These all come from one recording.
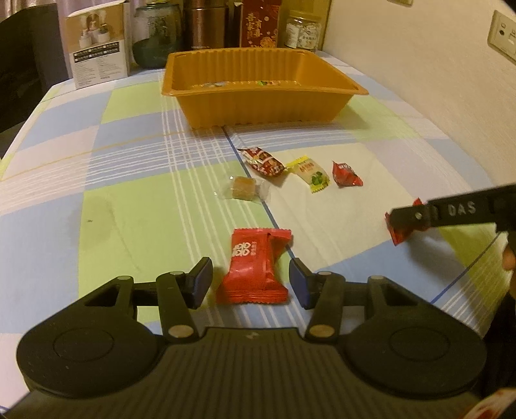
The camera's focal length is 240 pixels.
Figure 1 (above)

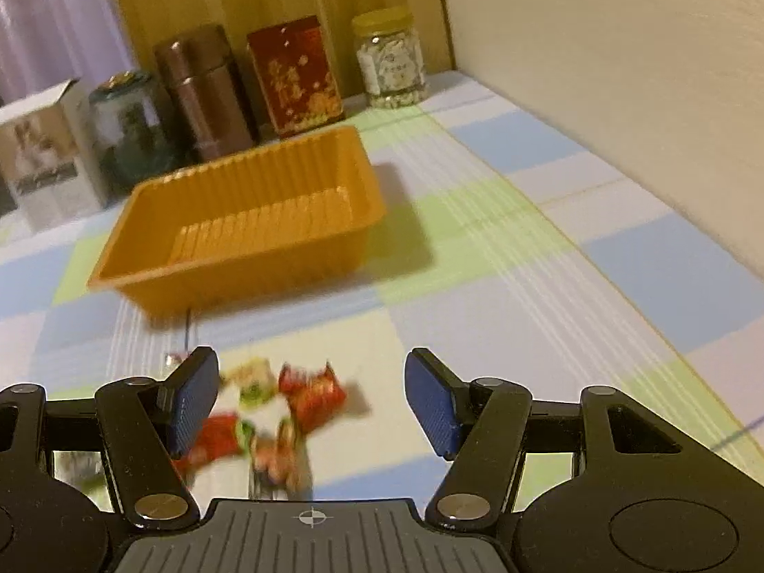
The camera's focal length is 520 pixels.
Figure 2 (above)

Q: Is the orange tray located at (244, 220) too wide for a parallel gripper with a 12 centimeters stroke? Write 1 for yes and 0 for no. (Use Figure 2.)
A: 1
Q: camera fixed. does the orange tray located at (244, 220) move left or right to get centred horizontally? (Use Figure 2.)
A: right
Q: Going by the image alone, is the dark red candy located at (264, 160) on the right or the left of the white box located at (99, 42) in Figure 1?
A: right
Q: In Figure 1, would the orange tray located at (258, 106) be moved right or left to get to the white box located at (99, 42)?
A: left
